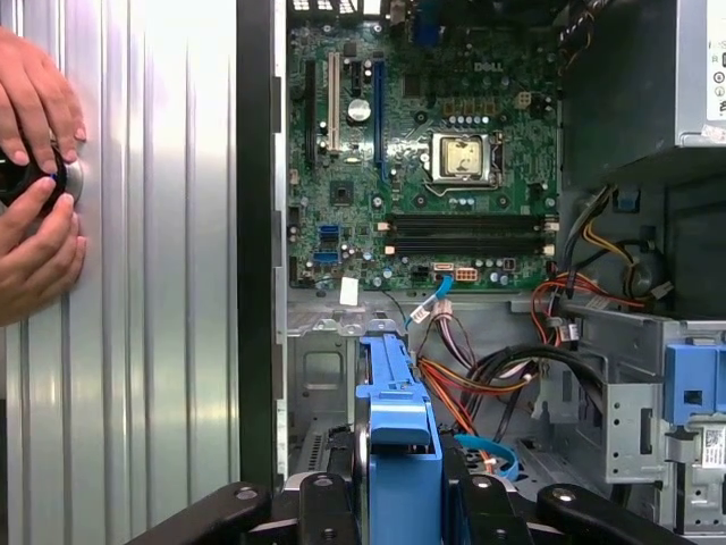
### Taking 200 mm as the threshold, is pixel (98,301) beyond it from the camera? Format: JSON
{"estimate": true}

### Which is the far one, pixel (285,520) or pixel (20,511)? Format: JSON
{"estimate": "pixel (20,511)"}

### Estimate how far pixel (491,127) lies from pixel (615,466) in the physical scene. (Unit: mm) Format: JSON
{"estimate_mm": 290}

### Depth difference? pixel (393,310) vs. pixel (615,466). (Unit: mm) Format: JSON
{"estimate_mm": 149}

